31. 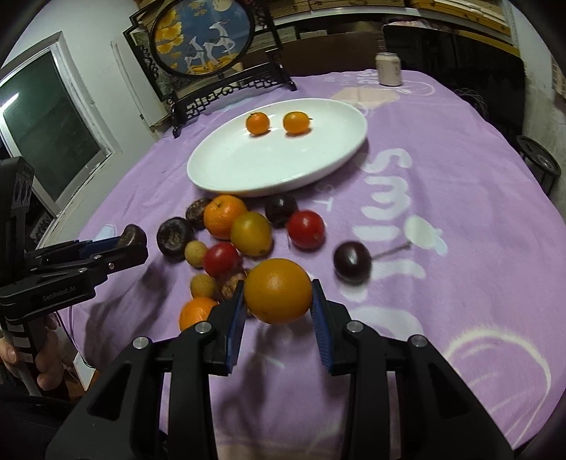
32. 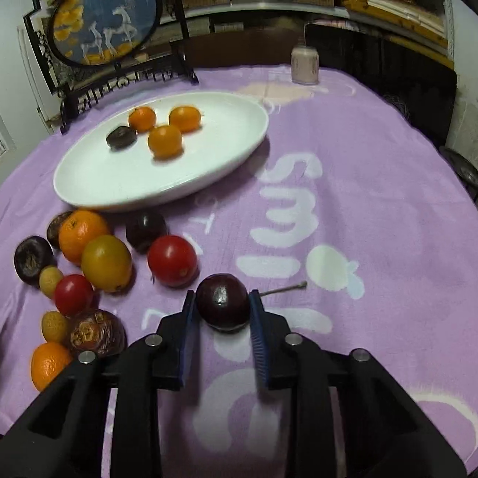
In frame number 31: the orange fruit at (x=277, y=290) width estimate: 34 mm
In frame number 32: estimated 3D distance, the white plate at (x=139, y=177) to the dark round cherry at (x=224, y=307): 168 mm
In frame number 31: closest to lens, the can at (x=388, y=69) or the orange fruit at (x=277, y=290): The orange fruit
